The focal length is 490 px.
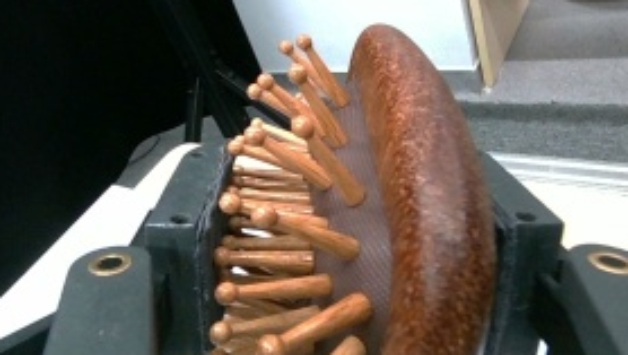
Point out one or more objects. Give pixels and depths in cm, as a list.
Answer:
- ball-tipped wooden pins [274,243]: 8.6 cm

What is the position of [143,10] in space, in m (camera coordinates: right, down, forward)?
(-0.508, -0.498, 1.410)

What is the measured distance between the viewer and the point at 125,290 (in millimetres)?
64

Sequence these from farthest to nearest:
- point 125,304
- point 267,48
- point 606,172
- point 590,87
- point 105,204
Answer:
point 267,48 > point 590,87 > point 606,172 > point 105,204 > point 125,304

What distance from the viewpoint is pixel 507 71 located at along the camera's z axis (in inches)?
57.54

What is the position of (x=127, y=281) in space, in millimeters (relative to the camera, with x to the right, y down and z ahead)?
(-25, 14, 65)

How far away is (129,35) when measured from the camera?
4.602ft

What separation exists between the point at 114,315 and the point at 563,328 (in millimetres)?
61

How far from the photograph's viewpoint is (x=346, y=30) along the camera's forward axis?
149.4 cm

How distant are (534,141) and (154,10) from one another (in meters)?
1.08

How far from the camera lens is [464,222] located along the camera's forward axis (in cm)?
6.5

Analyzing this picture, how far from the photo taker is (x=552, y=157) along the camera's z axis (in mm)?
1178

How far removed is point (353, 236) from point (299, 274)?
0.01m

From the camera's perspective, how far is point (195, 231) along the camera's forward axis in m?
0.07

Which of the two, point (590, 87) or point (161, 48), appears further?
point (161, 48)

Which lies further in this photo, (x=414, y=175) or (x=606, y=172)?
(x=606, y=172)

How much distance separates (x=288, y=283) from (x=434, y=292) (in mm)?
28

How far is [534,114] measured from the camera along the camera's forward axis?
1.30 m
